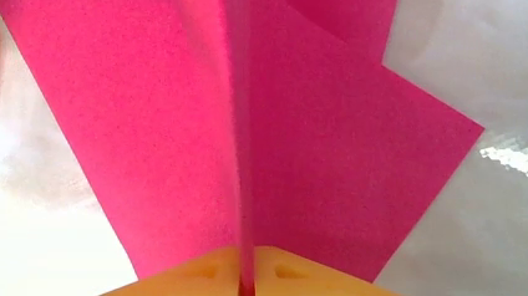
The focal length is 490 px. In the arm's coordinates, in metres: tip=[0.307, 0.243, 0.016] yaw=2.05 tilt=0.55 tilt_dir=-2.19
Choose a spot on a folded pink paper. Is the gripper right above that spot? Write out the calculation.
Folded pink paper: pixel (136, 67)
Where the gripper would land: (259, 257)
Offset right in the image ≈ -0.027 m
Offset up in the image ≈ 0.039 m
Image right, in the arm's axes = (cos(yaw), sin(yaw)) = (cos(2.05), sin(2.05)) = (-0.461, 0.887)
Image up, in the arm's axes = (-sin(yaw), cos(yaw)) = (-0.887, -0.461)
Move = offset right × image right + offset up × image up = -0.027 × (-0.461, 0.887) + 0.039 × (-0.887, -0.461) = (-0.022, -0.042) m
Goal = tip + move = (0.307, 0.243) + (-0.022, -0.042) = (0.285, 0.201) m
Length of the move = √((-0.022)² + (-0.042)²) = 0.047 m
Lined up (within 0.02 m)? 0.047 ≥ 0.02, so no
